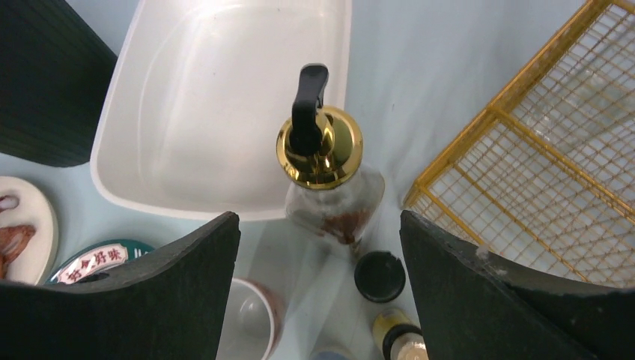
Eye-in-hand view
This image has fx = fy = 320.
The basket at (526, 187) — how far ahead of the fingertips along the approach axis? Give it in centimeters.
about 14.1 cm
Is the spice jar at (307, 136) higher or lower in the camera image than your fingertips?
higher
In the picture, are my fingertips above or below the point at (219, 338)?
above
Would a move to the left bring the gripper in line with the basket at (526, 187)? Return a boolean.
false
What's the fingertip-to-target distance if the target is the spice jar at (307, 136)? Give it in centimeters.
about 5.1 cm
